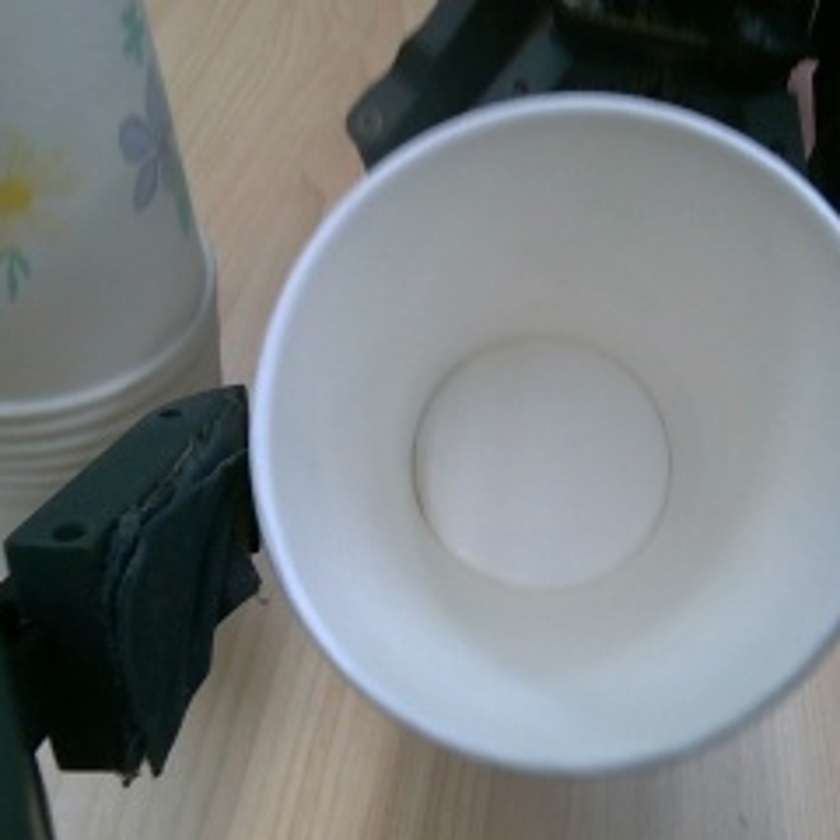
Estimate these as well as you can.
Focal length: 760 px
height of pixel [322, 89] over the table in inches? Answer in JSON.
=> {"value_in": 0.0}
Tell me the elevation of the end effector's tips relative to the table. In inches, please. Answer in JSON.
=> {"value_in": 5.2}
